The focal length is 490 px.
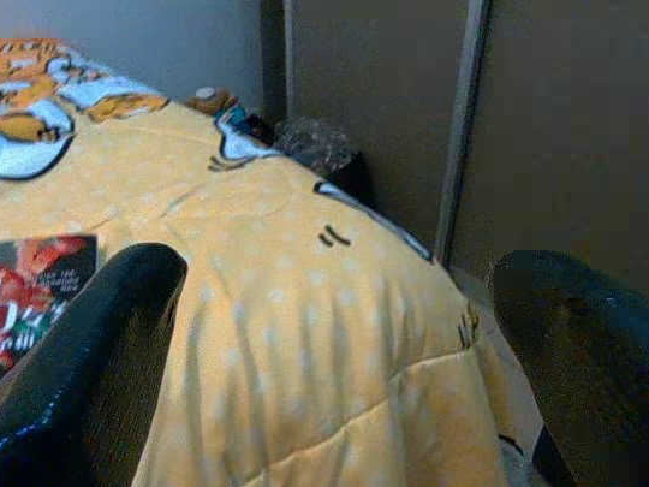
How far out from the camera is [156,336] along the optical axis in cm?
8.7

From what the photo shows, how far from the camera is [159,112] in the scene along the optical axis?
2.011 feet

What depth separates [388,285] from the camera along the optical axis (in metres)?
0.35

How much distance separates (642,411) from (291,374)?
0.795ft

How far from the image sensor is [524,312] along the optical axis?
0.09 metres

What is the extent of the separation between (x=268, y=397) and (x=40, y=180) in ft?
0.97

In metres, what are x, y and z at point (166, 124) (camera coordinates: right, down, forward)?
(-0.187, -0.141, 0.559)

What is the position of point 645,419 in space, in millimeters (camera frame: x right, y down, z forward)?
(41, 22, 65)

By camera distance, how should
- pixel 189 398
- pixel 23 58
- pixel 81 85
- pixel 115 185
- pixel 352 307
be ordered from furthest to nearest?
pixel 23 58
pixel 81 85
pixel 115 185
pixel 352 307
pixel 189 398

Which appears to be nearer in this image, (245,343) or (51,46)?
(245,343)

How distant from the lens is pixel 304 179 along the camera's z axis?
1.462ft

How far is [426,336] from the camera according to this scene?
0.36 m

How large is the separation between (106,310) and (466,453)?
1.254 feet

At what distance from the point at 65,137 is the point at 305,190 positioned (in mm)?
277

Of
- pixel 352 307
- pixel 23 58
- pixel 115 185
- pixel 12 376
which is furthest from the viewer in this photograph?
pixel 23 58

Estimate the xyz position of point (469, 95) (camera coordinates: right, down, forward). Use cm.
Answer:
(30.7, -31.5, 103.0)

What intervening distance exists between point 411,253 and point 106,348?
0.35m

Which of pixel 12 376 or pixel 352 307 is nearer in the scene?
pixel 12 376

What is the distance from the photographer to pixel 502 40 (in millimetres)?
953

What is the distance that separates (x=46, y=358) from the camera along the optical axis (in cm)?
6.1

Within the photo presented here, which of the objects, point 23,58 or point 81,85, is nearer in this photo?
point 81,85

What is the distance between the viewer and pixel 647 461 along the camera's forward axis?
6.6 cm
